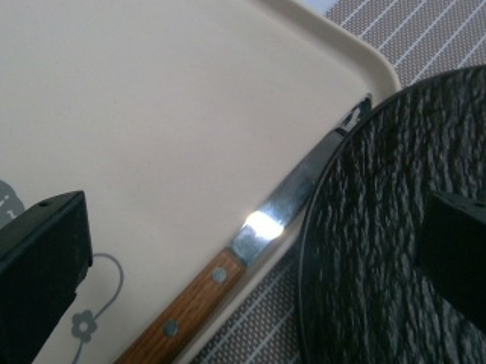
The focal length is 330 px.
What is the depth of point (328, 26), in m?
0.172
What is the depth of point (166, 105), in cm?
17.4
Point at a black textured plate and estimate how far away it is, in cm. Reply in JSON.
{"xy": [450, 138], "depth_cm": 14.4}
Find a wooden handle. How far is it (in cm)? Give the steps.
Pixel: (155, 348)
Endpoints: (171, 305), (197, 330)
Span in the image = √((197 - 171)² + (330 - 305)²) = 36 px
True span ≈ 1.4 cm
Distance from the camera = focal length · true span / span in the image = 330 · 1.4 / 36 = 12.8 cm
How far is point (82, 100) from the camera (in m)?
0.177
